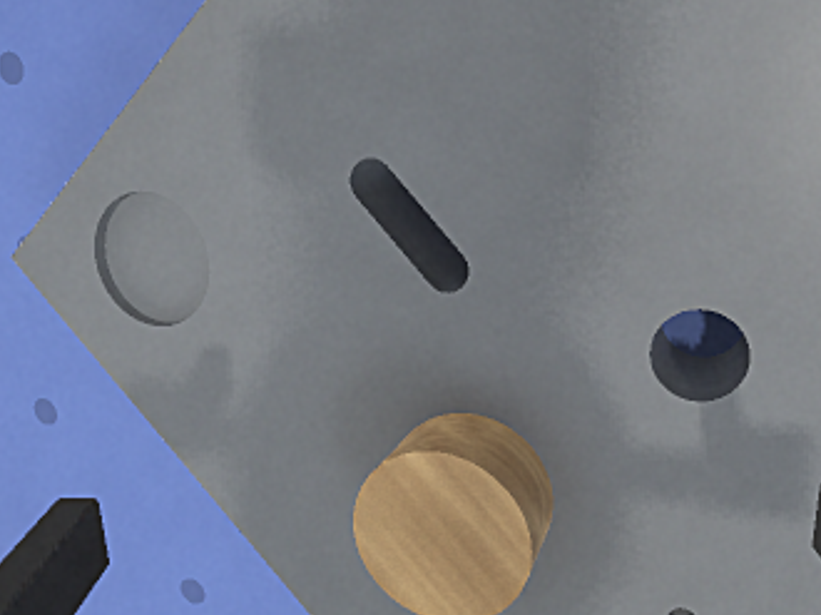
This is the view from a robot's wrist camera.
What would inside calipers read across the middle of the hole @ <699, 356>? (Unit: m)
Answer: 0.021 m
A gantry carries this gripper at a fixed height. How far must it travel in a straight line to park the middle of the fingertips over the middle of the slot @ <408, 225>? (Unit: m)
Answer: 0.048 m
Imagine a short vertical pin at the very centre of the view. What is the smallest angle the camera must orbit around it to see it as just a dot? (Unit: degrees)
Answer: 26°
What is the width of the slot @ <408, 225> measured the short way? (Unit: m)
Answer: 0.011 m
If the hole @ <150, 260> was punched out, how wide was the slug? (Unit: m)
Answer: 0.037 m
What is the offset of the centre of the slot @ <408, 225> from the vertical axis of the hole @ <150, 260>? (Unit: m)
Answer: 0.075 m
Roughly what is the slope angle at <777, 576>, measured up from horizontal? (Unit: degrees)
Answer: 0°
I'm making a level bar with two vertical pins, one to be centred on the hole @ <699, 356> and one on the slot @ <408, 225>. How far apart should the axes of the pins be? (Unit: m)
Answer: 0.072 m
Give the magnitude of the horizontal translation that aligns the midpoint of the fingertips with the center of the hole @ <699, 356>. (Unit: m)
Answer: 0.032 m
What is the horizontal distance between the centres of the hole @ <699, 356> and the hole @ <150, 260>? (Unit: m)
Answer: 0.143 m
